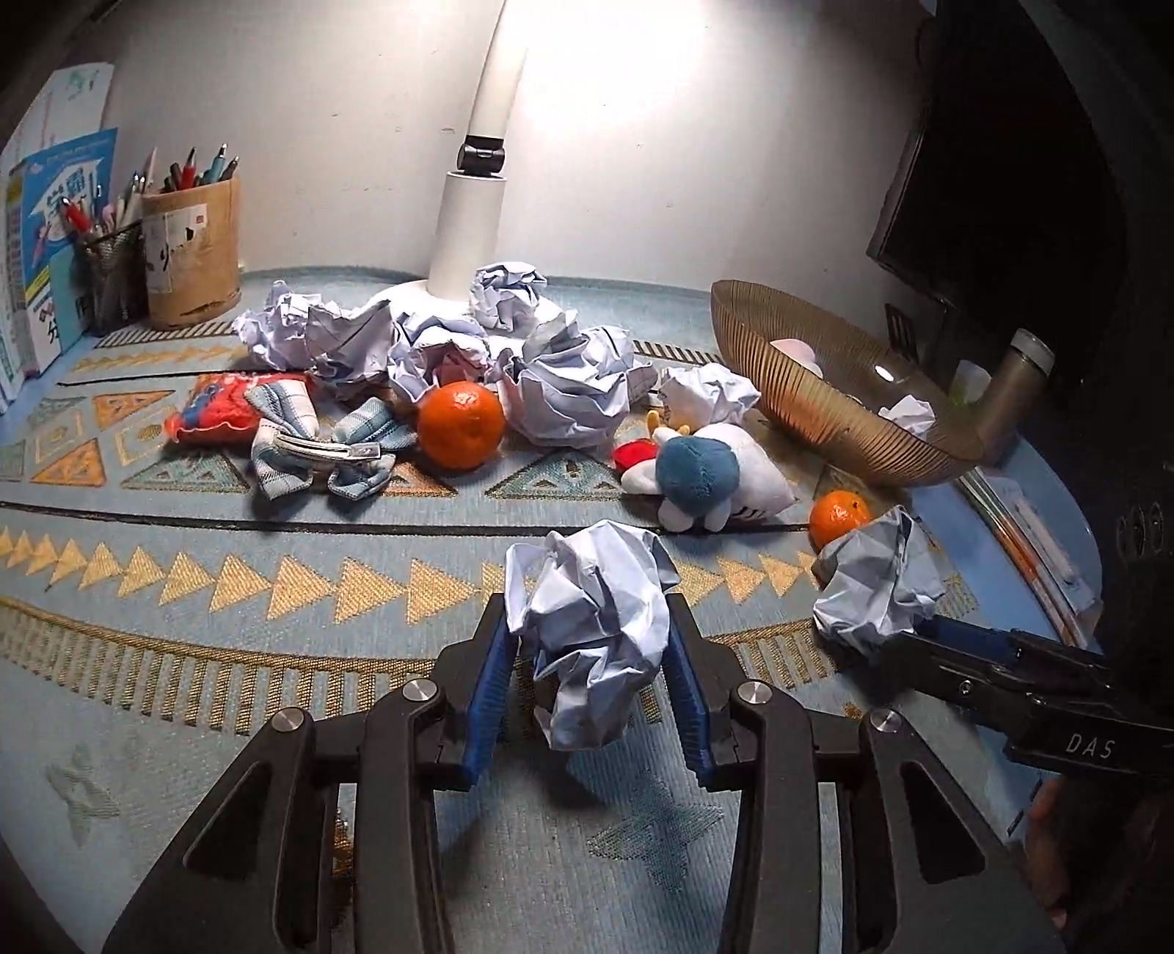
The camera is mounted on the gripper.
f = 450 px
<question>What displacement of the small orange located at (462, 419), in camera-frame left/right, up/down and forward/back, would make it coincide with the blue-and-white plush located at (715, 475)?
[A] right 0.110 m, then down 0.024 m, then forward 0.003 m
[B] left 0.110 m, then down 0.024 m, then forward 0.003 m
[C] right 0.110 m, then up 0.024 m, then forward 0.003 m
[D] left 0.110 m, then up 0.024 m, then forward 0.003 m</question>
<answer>[A] right 0.110 m, then down 0.024 m, then forward 0.003 m</answer>
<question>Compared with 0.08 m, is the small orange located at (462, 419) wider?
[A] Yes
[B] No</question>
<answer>[B] No</answer>
